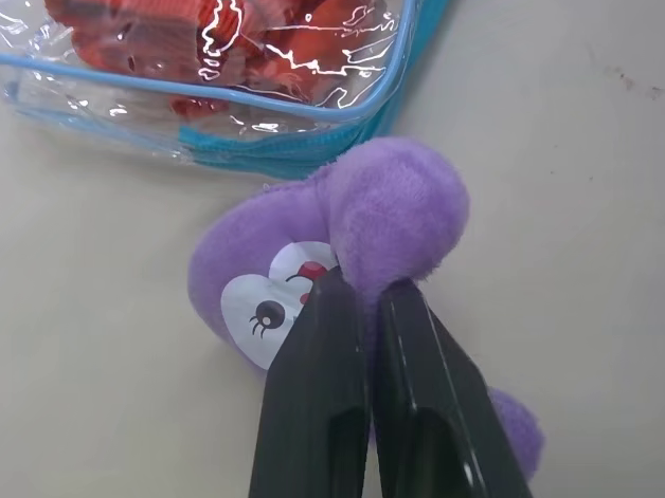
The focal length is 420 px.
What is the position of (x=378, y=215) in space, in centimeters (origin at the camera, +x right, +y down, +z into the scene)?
(0.9, -0.7, 8.4)

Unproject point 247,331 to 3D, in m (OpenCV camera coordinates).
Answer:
(-0.024, 0.023, 0.117)

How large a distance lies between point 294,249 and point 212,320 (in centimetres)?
3.8

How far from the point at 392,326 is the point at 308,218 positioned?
0.159 feet

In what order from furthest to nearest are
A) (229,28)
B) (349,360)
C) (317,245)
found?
(229,28), (317,245), (349,360)

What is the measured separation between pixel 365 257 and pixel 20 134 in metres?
0.263

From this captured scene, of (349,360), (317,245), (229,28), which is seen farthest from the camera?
(229,28)

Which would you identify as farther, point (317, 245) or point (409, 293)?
point (317, 245)

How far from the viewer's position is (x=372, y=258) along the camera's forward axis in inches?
3.26

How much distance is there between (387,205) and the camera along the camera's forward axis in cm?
8.4

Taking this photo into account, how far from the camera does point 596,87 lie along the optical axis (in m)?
0.203

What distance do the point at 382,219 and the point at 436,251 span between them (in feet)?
0.045

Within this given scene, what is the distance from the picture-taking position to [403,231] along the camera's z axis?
8.3 cm

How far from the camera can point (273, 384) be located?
0.064 m

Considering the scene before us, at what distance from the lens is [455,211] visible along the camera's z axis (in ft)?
0.287

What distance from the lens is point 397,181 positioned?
8.5cm

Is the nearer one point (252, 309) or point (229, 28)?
point (252, 309)

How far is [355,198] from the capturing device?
0.297 ft

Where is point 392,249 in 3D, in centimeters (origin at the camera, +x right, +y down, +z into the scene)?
(1.2, 0.0, 8.2)

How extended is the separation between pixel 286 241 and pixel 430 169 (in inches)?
1.75

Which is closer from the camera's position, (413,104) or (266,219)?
(266,219)

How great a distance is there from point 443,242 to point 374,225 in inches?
0.60

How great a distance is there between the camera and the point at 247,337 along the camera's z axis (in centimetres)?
11.7
